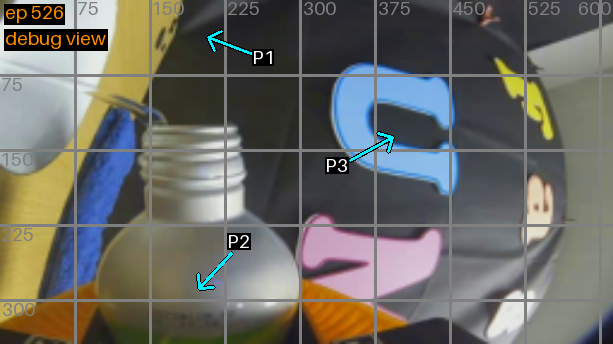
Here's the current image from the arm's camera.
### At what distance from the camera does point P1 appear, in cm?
Depth: 62.9 centimeters.

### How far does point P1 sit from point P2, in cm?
I get 68.0 centimeters.

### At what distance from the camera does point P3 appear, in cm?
That's 71.0 centimeters.

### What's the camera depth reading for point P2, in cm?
Depth: 7.7 centimeters.

